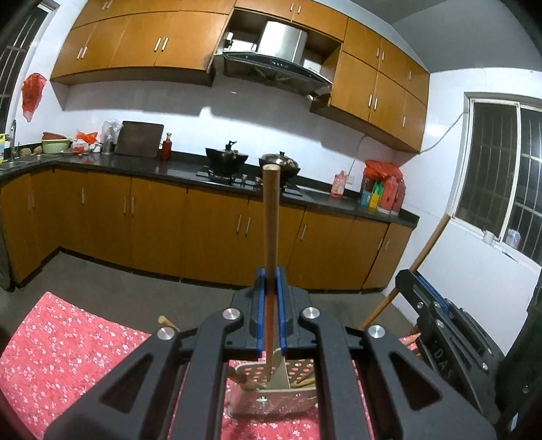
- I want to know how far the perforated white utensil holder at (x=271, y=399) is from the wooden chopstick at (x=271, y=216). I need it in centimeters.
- Estimated: 24.2 centimeters.
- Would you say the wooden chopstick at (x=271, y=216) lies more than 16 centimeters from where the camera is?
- no
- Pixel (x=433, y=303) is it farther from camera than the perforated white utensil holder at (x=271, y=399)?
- no
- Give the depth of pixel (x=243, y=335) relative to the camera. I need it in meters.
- Roughly 0.068 meters.
